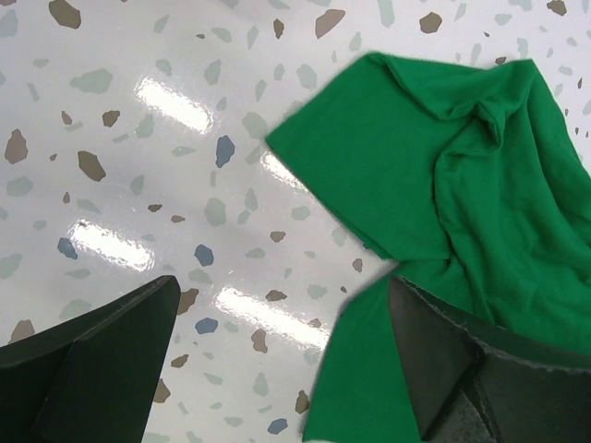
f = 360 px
- I'd like to know the distance between the point at [347, 369] and the point at [313, 255]. Answer in centimetres.
= 9.6
- Can you tell how far the point at [368, 347] is from the camera? Answer in centimetres.
= 28.3
- Please tell me the depth of the point at [203, 95] as seen from the camera. Answer in centimetres.
= 23.8
- I'd like the distance from the camera to the point at [297, 19]. Answer in centimetres.
= 24.6
